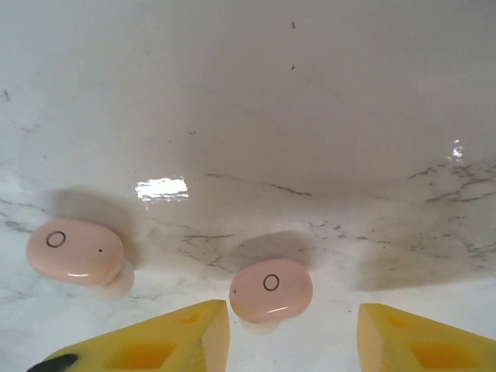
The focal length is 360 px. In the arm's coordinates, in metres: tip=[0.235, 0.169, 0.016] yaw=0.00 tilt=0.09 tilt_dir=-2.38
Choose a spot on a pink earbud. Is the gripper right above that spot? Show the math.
Pink earbud: pixel (71, 251)
Spot straight below the gripper: (293, 317)
Error right in the picture ≈ -0.052 m
Error up in the picture ≈ 0.021 m
Picture right, in the arm's axes = (cos(yaw), sin(yaw)) = (cos(0.00), sin(0.00)) = (1.000, 0.000)
Picture up, in the arm's axes = (-sin(yaw), cos(yaw)) = (0.000, 1.000)
Move = error right × picture right + error up × picture up = -0.052 × (1.000, 0.000) + 0.021 × (0.000, 1.000) = (-0.052, 0.021) m
Goal = tip + move = (0.235, 0.169) + (-0.052, 0.021) = (0.183, 0.190) m
Distance to move = √((-0.052)² + 0.021²) = 0.056 m
Lined up (within 0.02 m)? 0.056 ≥ 0.02, so no
